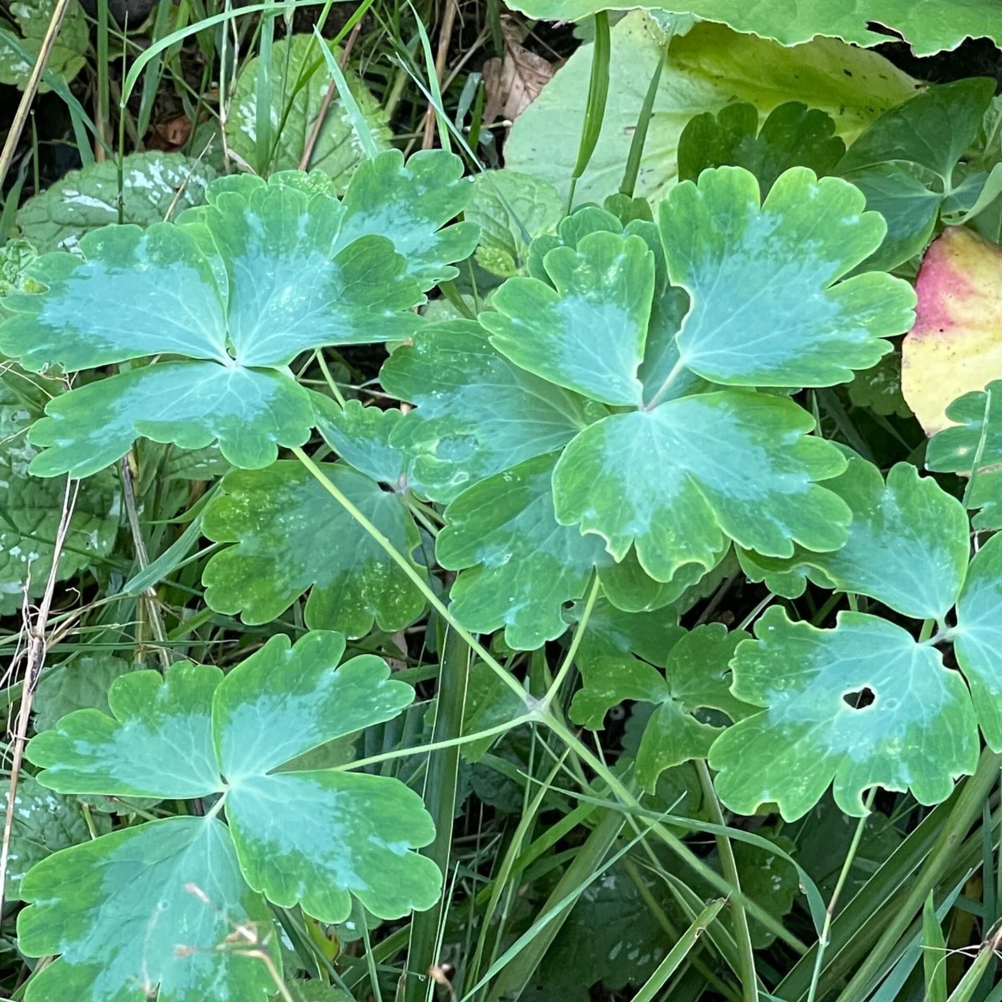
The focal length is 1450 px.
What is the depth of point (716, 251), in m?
0.212
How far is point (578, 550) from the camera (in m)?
0.209
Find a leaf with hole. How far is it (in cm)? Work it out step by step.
Pixel: (842, 716)
Edges: (715, 740), (972, 711)
Span in the image = √((972 - 715)² + (740 - 711)²) = 259 px
Real span ≈ 3.6 cm
Distance = focal length · real span / span in the image = 1450 · 3.6 / 259 = 20.2 cm
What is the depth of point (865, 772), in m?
0.199
